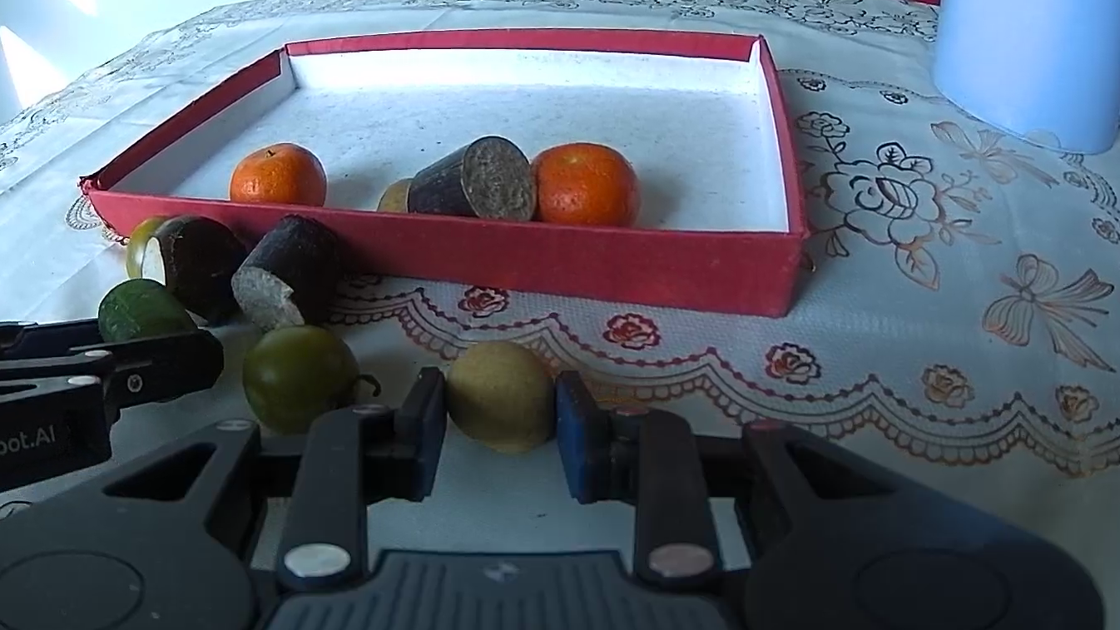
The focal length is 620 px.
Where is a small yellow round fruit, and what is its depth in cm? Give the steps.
Pixel: (501, 389)
Edges: (500, 341), (500, 451)
Apparent size = 451 - 341 = 110 px
Real size ≈ 2.5 cm
Depth = focal length × real size / apparent size = 620 × 2.5 / 110 = 14.1 cm
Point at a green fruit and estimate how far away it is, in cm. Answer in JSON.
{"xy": [298, 374], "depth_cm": 16.3}
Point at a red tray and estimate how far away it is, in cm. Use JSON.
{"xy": [691, 104], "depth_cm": 32.0}
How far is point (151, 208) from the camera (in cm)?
24.9
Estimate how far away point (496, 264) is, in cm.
20.8
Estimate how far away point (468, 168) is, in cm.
19.9
